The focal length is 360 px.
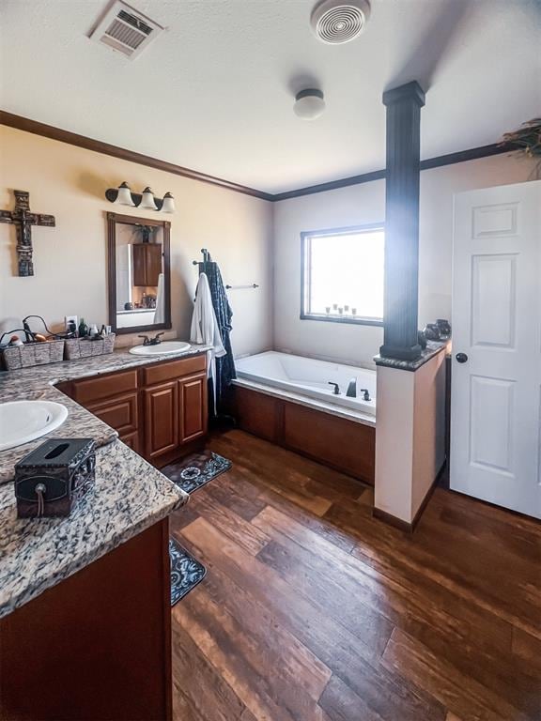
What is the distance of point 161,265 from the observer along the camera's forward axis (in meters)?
3.10

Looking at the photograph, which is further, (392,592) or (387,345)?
(387,345)

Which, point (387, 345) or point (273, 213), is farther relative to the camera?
point (273, 213)

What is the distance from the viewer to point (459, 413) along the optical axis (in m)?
2.36

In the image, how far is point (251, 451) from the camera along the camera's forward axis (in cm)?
303

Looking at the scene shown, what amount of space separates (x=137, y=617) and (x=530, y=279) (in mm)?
2415

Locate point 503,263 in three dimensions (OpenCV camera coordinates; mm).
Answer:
(1387, -578, 2111)

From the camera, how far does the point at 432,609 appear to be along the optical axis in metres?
1.58

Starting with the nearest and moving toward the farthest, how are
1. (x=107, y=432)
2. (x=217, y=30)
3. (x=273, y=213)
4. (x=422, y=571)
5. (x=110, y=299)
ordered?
(x=107, y=432) < (x=217, y=30) < (x=422, y=571) < (x=110, y=299) < (x=273, y=213)

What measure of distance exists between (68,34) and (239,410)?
2.73m

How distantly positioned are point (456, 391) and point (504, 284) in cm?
72

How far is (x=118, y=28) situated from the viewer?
1.47 meters

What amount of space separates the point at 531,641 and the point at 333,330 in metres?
2.79

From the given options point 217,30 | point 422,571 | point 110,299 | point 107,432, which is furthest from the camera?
point 110,299

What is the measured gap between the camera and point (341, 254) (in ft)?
12.3

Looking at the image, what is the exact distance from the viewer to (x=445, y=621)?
152 centimetres

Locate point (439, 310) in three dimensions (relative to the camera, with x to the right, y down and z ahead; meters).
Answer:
(1.44, -0.43, 3.03)

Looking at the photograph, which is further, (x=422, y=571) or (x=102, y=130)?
(x=102, y=130)

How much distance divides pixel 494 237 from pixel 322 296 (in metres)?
1.99

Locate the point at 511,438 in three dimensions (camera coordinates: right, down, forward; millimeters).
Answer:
(1481, 482, 2184)

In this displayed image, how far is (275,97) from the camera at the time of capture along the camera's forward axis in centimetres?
198

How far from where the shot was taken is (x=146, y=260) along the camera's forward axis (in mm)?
2994

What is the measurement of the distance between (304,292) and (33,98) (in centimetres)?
274
